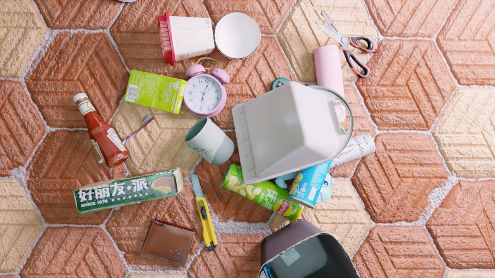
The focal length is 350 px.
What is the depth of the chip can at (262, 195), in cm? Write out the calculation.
Edge pixels: (224, 173), (302, 212)
Actual size parallel to the image plane ≈ 22.6 cm
Size in pixels = √((302 - 224)² + (212 - 173)²) = 87 px
Depth = focal length · actual size / size in pixels = 350 · 22.6 / 87 = 90.9 cm
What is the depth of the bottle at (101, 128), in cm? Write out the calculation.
Edge pixels: (84, 92), (115, 166)
Actual size parallel to the image plane ≈ 20.3 cm
Size in pixels = √((115 - 84)² + (166 - 92)²) = 80 px
Depth = focal length · actual size / size in pixels = 350 · 20.3 / 80 = 88.8 cm
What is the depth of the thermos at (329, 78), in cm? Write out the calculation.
Edge pixels: (331, 44), (340, 122)
Actual size parallel to the image plane ≈ 20.4 cm
Size in pixels = √((340 - 331)² + (122 - 44)²) = 79 px
Depth = focal length · actual size / size in pixels = 350 · 20.4 / 79 = 90.4 cm
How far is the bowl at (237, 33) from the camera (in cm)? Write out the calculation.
Edge pixels: (237, 12), (237, 59)
Actual size parallel to the image plane ≈ 12.2 cm
Size in pixels = 59 - 12 = 47 px
Depth = focal length · actual size / size in pixels = 350 · 12.2 / 47 = 90.9 cm
